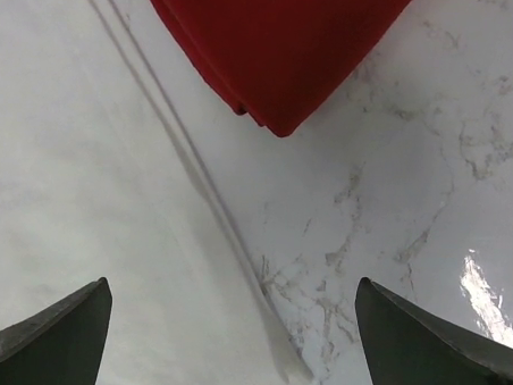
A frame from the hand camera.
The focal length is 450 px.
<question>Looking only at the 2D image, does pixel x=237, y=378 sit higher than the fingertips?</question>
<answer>No</answer>
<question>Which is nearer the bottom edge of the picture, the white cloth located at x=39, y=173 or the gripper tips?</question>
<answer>The gripper tips</answer>
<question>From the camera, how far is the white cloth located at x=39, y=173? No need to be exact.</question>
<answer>Around 222 millimeters</answer>
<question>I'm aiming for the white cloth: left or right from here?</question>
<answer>Left</answer>
